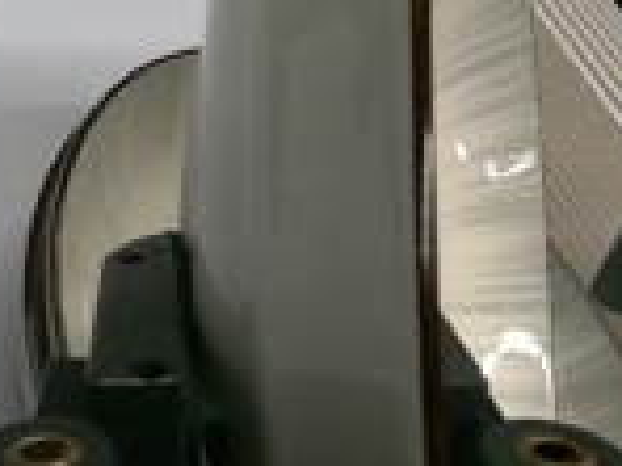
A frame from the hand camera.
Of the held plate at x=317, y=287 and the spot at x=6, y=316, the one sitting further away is the spot at x=6, y=316.
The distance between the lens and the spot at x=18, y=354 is 18.8 centimeters.
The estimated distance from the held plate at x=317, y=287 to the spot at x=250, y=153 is 1.3 centimeters.
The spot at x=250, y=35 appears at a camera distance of 7.9 centimeters.
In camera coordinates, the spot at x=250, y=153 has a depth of 7.7 centimeters.
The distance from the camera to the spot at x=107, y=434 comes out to 7.4 centimeters.
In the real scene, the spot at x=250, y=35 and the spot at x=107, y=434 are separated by 3.6 centimeters, point to point.
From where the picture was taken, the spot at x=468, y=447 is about 7.9 centimeters away.
